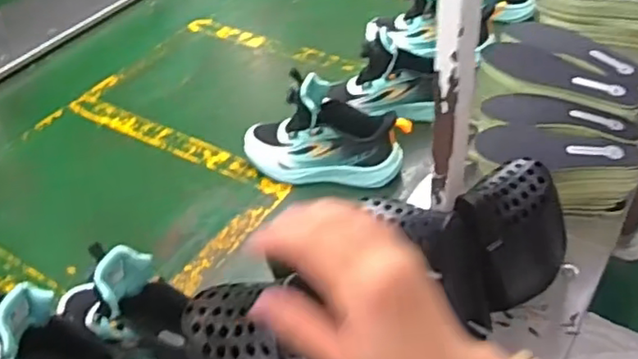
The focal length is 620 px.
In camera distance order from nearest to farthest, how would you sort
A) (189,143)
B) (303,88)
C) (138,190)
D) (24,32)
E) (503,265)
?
1. (503,265)
2. (303,88)
3. (189,143)
4. (138,190)
5. (24,32)

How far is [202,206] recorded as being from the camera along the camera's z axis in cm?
82.0

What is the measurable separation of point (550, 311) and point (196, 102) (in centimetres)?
62.3

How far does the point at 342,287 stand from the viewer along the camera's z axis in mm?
319

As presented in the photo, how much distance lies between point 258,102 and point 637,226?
95.2 cm

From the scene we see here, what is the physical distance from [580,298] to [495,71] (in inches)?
12.26

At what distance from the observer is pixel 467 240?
1.857 ft

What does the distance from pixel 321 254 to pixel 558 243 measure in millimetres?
444

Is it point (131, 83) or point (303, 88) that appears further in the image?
point (131, 83)

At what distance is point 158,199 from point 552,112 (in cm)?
61.7

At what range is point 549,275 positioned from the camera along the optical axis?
676 millimetres

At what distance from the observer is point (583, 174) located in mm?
711

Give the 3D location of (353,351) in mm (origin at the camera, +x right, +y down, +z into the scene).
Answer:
(18, 88, 319)

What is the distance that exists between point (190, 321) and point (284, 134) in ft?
1.320

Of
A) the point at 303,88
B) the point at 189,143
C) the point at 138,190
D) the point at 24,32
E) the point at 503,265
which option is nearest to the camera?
the point at 503,265

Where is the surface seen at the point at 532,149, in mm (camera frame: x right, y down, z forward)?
(243, -34, 705)

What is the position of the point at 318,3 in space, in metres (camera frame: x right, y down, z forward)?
(-0.001, -0.343, 1.210)

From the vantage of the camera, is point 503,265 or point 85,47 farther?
point 85,47

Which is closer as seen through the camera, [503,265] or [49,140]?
[503,265]

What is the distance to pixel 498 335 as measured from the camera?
2.073 feet

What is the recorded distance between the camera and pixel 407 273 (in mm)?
343

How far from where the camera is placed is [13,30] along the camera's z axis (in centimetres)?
115.7

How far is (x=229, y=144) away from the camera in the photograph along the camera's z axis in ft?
2.996
